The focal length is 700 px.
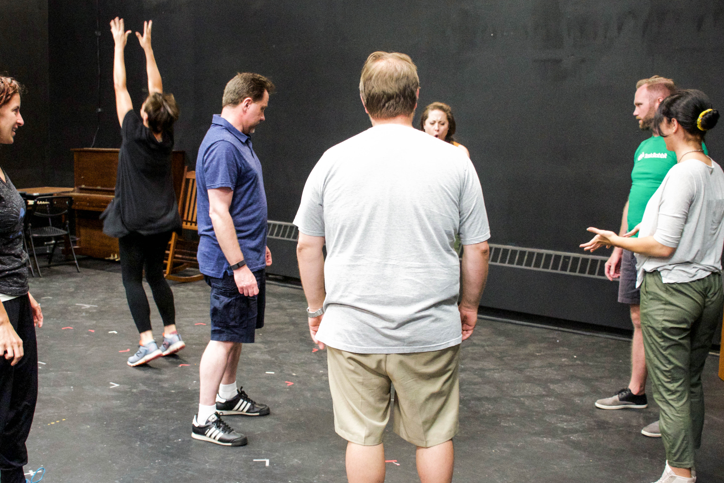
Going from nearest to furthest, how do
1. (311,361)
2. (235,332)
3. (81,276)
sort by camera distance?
(235,332)
(311,361)
(81,276)

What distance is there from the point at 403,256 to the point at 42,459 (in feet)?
6.23

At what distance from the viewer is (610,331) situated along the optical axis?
202 inches

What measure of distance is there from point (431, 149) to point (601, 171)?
3704 mm

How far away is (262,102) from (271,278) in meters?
3.94

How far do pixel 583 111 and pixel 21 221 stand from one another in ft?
13.8

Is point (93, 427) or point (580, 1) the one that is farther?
point (580, 1)

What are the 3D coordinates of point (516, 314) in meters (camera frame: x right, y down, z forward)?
(1.22, 0.58, 5.60)

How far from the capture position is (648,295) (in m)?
2.65

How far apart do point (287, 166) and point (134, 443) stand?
420 cm

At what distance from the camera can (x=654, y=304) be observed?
2619mm

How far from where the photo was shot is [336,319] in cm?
199

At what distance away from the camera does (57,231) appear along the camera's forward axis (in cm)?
678

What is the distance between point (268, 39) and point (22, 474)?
17.4ft

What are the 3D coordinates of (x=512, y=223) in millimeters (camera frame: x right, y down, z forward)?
(1205, -142, 5666)

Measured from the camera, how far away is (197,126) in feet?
24.4

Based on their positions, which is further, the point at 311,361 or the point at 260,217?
the point at 311,361

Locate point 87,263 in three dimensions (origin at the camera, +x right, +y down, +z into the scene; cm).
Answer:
(-288, 24, 732)

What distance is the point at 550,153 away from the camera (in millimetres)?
5433

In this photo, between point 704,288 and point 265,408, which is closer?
point 704,288

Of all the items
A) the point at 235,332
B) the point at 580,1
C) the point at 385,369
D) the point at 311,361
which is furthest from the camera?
the point at 580,1

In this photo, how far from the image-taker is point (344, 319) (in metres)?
1.97

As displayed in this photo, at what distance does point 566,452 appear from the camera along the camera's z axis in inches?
121
